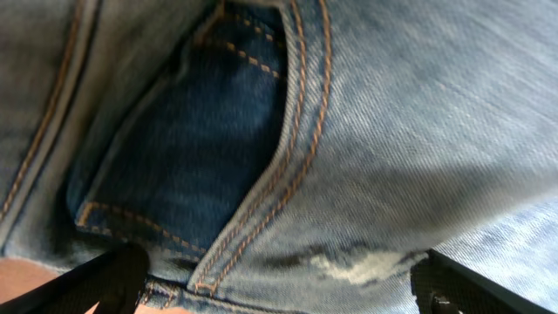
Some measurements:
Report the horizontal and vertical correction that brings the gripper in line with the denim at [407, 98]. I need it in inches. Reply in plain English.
1.5 in to the right and 2.1 in up in the end effector's frame.

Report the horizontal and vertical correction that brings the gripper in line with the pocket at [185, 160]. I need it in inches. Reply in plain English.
1.0 in to the left and 1.4 in up in the end effector's frame.

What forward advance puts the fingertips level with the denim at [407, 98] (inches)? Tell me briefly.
0.3 in forward.

